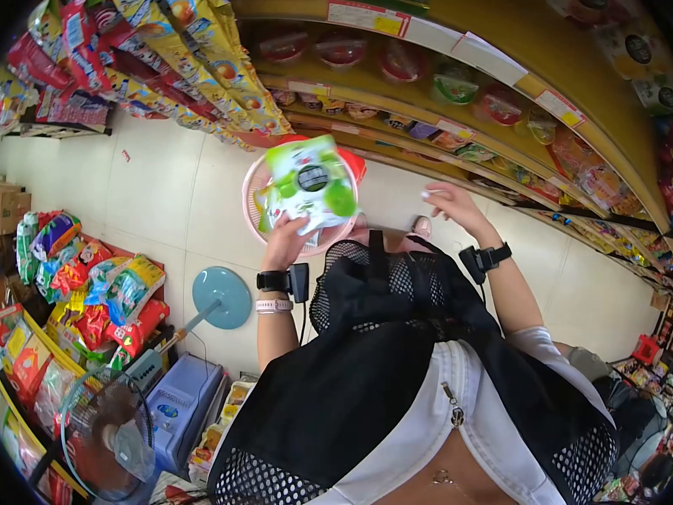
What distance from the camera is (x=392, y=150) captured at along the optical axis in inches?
39.97

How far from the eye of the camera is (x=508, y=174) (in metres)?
0.706

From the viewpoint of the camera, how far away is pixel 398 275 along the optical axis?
0.392 m

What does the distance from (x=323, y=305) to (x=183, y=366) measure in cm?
131.3

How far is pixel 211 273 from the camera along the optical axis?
1.474m

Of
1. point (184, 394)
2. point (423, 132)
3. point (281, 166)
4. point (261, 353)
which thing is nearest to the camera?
point (261, 353)

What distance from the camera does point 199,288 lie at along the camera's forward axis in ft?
4.679

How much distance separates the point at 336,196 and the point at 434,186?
191 millimetres

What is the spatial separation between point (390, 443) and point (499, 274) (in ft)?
1.060

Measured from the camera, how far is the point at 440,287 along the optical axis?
15.37 inches

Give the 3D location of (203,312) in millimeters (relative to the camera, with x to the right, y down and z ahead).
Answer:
(-658, 293, 1135)

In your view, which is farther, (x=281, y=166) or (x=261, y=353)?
(x=281, y=166)

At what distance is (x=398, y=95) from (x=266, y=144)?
52.5 centimetres

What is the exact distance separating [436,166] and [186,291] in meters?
1.500

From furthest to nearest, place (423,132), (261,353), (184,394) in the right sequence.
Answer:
(184,394) → (423,132) → (261,353)

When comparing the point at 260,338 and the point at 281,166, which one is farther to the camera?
the point at 281,166

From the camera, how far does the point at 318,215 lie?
0.448 m

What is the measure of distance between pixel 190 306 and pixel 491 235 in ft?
5.179

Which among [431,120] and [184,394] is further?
[184,394]

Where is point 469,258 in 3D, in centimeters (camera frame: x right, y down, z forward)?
(23.5, 1.1, 41.6)

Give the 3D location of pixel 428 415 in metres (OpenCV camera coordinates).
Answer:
(0.063, 0.114, 0.146)

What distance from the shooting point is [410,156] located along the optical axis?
102.4 centimetres

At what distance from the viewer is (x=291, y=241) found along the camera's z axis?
44.8 centimetres
